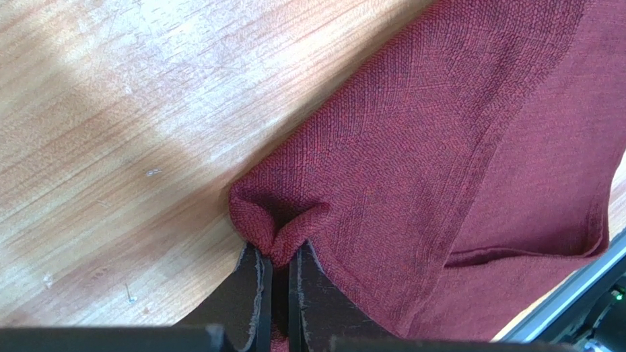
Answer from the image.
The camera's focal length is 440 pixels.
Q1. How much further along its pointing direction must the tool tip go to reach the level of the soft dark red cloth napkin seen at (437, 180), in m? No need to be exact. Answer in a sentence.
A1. The fingertips would draw even with the soft dark red cloth napkin seen at (437, 180) after a forward move of 0.04 metres.

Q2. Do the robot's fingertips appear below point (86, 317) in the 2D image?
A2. No.

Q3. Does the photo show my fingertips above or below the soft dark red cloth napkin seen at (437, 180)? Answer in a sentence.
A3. The fingertips appear below the soft dark red cloth napkin seen at (437, 180) in the photo.

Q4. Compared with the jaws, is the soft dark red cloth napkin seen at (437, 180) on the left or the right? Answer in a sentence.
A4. For alignment with the soft dark red cloth napkin seen at (437, 180), the direction of travel is right.

